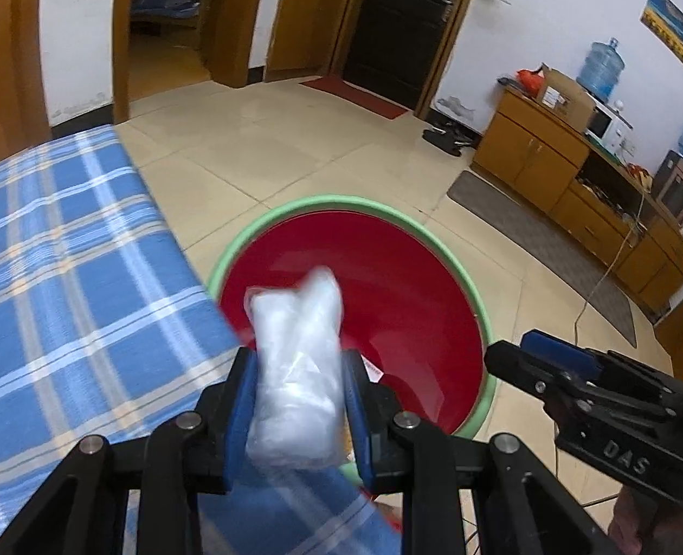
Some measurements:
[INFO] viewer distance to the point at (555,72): 4.2 feet
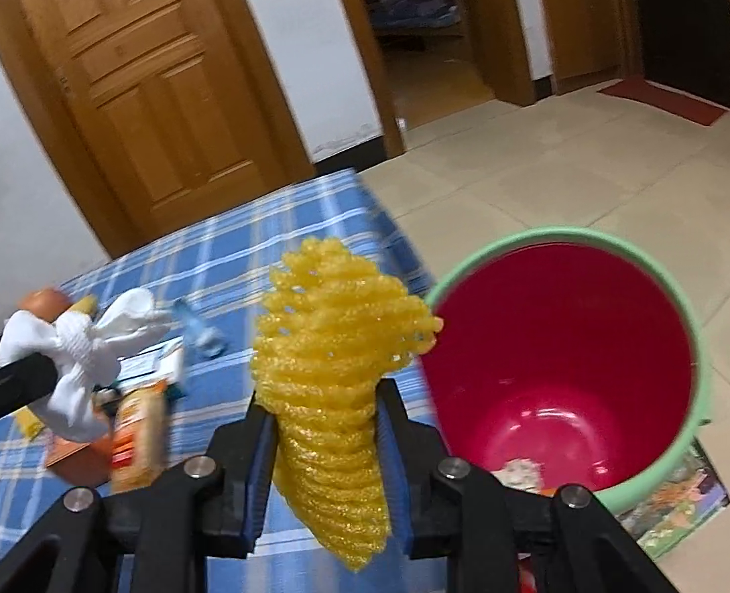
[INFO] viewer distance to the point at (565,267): 1.1 feet
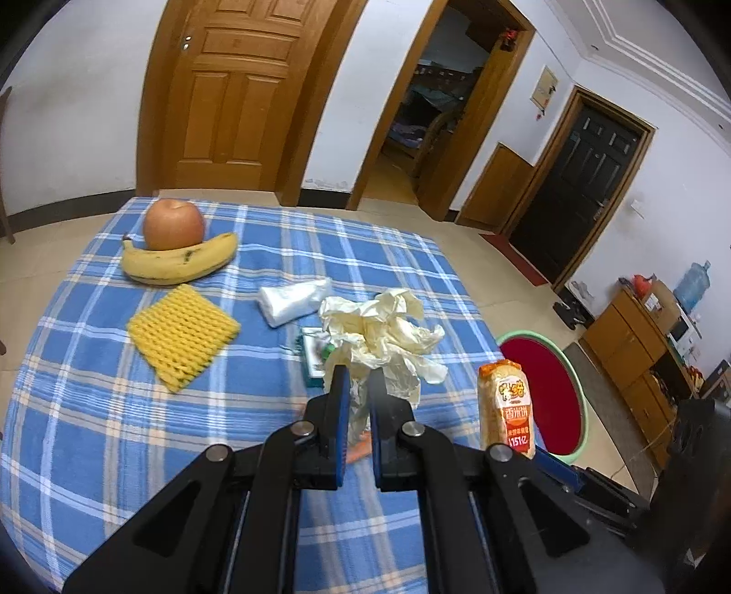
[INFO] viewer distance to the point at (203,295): 0.8 feet
